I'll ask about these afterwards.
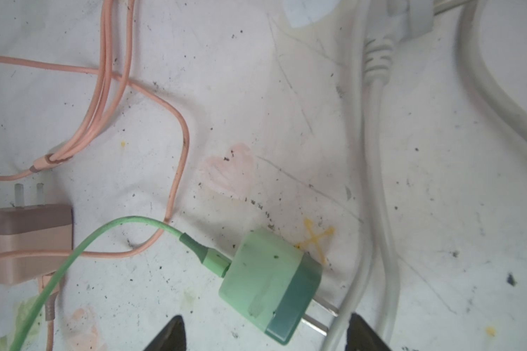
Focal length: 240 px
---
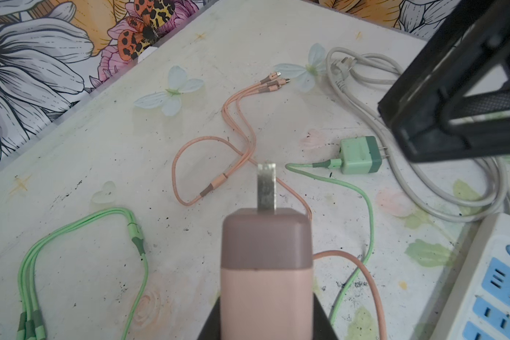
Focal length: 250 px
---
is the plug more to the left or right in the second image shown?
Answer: right
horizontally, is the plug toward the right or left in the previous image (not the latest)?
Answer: left
